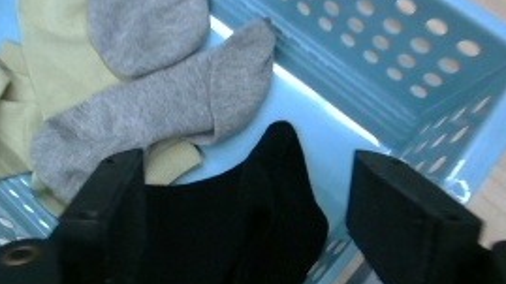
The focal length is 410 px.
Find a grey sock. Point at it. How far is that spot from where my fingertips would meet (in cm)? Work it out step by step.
Where the fingertips would meet: at (244, 177), depth ~ 11.2 cm
Grey sock: at (196, 100), depth ~ 22.8 cm
Forward = object depth - fingertip depth = 22.8 - 11.2 = 11.6 cm
Right of the fingertips ~ -1.7 cm
Down from the fingertips ~ -3.6 cm
Straight-line distance = sqrt(forward**2 + right**2 + down**2) = sqrt(11.6**2 + (-1.7)**2 + (-3.6)**2) = 12.3 cm
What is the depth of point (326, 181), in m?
0.226
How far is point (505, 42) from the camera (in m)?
0.149
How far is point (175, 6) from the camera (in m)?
0.244
